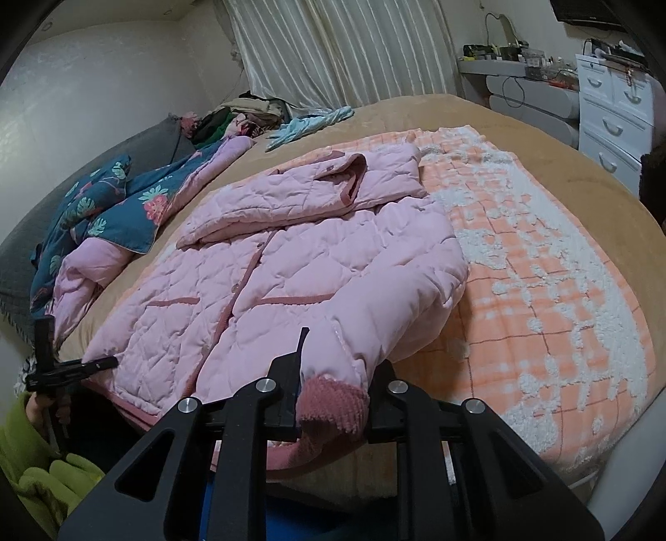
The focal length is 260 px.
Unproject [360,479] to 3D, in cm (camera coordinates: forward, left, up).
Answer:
(15.5, -2.3, -16.9)

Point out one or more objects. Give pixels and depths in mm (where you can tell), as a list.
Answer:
- blue floral duvet (116, 196): 810 mm
- green sleeve (37, 479)
- tan bedspread (521, 137): 488 mm
- pink quilted jacket (291, 258): 333 mm

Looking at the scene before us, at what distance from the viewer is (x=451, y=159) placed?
0.469 metres

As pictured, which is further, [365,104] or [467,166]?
[365,104]

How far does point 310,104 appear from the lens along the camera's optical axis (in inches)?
95.72

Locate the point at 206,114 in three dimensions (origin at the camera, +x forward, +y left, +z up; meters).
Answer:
(2.030, 1.290, 1.604)

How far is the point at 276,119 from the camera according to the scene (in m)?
2.220

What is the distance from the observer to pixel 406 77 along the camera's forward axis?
2.093 metres

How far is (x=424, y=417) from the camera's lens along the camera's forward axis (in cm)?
6.1

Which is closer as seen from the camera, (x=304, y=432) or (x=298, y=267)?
(x=304, y=432)

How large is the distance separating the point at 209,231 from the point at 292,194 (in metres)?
0.188

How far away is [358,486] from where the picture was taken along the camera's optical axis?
0.151m

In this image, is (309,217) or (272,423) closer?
(272,423)

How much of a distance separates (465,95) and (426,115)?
212.0cm

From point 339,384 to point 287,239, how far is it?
33.0cm

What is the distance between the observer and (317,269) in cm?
30.0

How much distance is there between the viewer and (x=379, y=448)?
0.563 ft

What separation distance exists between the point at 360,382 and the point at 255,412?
3.4 cm
